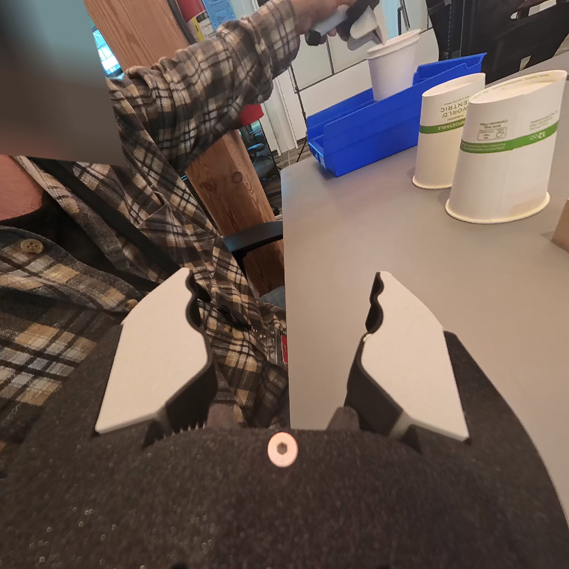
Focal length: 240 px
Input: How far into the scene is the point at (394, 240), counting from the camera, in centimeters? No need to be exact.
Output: 29 centimeters from the camera.
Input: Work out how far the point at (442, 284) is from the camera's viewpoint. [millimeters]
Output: Somewhere near 218 millimeters.
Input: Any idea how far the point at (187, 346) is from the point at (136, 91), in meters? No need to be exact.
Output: It comes to 0.44 meters.
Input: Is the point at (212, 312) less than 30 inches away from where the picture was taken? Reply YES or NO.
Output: YES
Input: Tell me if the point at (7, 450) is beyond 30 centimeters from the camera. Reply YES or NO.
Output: NO
